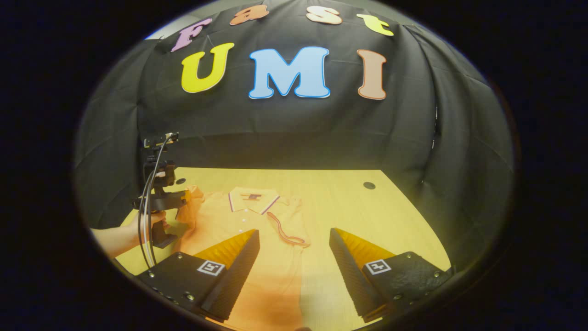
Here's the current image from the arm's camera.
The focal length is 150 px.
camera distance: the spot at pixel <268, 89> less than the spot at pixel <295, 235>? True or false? False
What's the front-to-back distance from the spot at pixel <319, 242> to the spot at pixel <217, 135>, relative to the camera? 11.3 inches
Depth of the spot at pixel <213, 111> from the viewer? 22.0 inches
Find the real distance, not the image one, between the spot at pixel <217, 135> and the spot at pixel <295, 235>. 23.4 inches
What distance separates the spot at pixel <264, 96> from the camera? 21.3 inches
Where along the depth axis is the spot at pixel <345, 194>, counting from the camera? 19.9 inches
